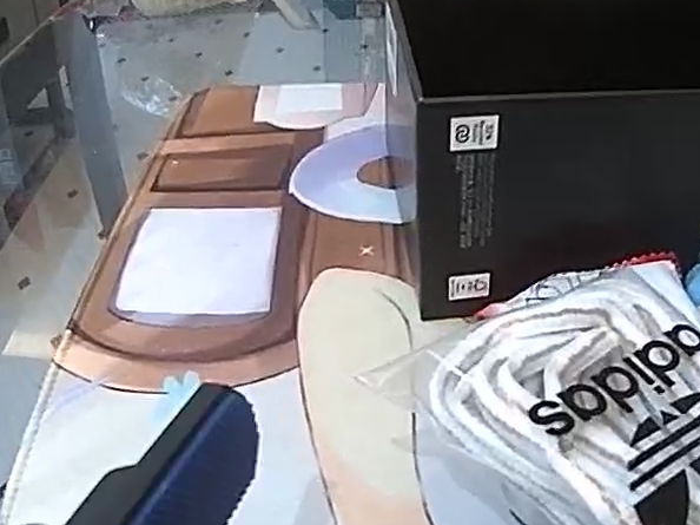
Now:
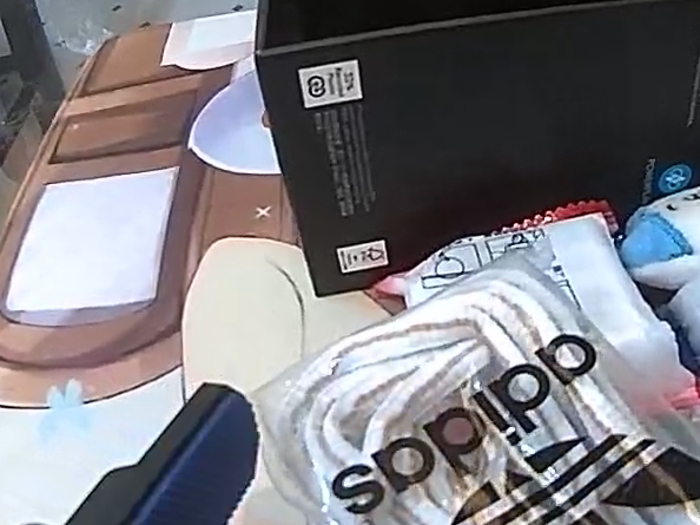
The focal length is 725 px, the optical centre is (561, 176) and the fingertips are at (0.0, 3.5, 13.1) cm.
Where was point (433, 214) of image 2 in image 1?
[531, 255]
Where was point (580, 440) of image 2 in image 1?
out of view
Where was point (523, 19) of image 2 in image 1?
[621, 97]
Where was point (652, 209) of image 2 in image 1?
out of view
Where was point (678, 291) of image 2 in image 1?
out of view
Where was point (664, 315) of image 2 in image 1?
out of view
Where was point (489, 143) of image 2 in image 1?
[586, 197]
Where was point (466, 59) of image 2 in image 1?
[574, 125]
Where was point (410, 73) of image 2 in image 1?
[531, 133]
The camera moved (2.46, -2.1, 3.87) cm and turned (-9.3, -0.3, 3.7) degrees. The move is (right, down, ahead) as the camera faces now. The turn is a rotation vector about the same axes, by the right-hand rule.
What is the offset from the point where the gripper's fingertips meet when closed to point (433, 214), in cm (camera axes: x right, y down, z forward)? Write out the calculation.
In image 1: (531, 255)
Lens distortion: small
Corrected for the turn = (531, 255) rotated by (9.3, 0.3, -3.7) degrees = (536, 139)
Shift in x = 536 - 433 = 103 px
Pixels from centre = 536 - 561 = -25 px
Depth = (focal length · move right - pixels from centre · move ahead) / shift = (725 · 2.46 - (-25) · 3.87) / 103 = (1783.5 - (-96.75)) / 103 = 1880.25 / 103 = 18.3 cm
Right of the camera = (x - centre x) · depth / focal length = (433 - 561) · 18.3 / 725 = -3.2 cm
Down from the camera = (y - centre y) · depth / focal length = (214 - 176) · 18.3 / 725 = 1.0 cm
From the fingertips = (right, down, depth) - fingertips = (-3.2, 1.0, 18.3) - (0.0, 3.5, 13.1) = (-3.2, -2.5, 5.2) cm
Would closing now pinch that exact spot? no
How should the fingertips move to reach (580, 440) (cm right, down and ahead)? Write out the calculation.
In image 1: out of view, so can't triangulate
Depth ≈ 10.0 cm
Right of the camera ≈ 0.3 cm
Down from the camera ≈ 3.8 cm
From the fingertips = (right, down, depth) - fingertips = (0.3, 3.8, 10.0) - (0.0, 3.5, 13.1) = (0.3, 0.3, -3.1) cm
Would closing now pinch that exact spot? maybe
